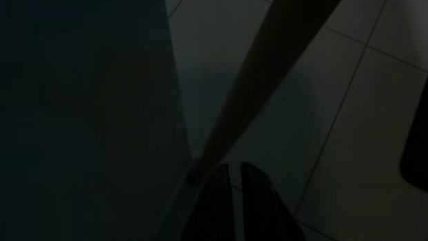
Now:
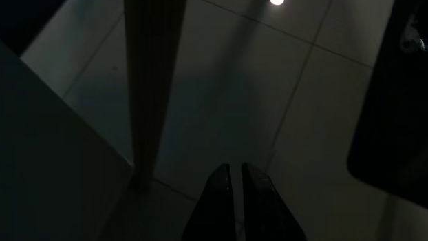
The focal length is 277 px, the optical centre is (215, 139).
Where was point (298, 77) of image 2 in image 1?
[351, 77]
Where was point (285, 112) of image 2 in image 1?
[338, 111]
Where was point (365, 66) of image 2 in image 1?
[421, 69]
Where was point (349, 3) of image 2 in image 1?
[406, 6]
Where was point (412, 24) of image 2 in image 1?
out of view
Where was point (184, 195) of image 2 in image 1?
[239, 185]
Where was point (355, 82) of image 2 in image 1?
[409, 85]
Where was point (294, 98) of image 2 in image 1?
[348, 98]
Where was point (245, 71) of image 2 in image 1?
[300, 69]
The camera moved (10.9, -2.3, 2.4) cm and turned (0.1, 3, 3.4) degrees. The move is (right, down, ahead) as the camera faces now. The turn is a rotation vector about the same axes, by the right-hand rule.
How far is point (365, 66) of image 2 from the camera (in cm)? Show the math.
In image 1: (421, 69)
Lens distortion: small
With the camera's turn undone = (421, 69) rotated by (-0.1, -3, -3.4) degrees = (395, 61)
Shift in x = 395 - 365 = 30 px
Pixels from centre = 395 - 215 = 180 px
Depth = (focal length * move right - pixels from centre * move ahead) / shift = (277 * 10.9 - 180 * 2.4) / 30 = (3019.3 - 432) / 30 = 2587.3 / 30 = 86.2 cm
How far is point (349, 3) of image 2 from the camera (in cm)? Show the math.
In image 1: (406, 6)
Lens distortion: small
With the camera's turn undone = (406, 6) rotated by (-0.1, -3, -3.4) degrees = (377, 1)
Shift in x = 377 - 349 = 28 px
Pixels from centre = 377 - 215 = 162 px
Depth = (focal length * move right - pixels from centre * move ahead) / shift = (277 * 10.9 - 162 * 2.4) / 28 = (3019.3 - 388.8) / 28 = 2630.5 / 28 = 93.9 cm
